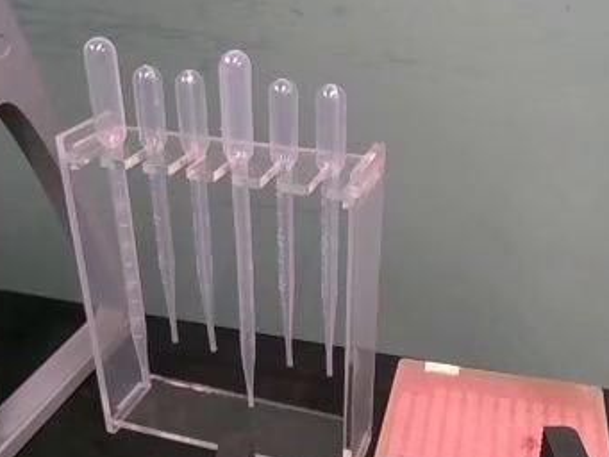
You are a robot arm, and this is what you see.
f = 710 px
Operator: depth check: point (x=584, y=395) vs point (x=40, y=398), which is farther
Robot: point (x=40, y=398)
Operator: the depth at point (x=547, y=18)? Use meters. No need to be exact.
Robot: 0.61
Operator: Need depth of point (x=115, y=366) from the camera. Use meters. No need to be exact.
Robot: 0.41
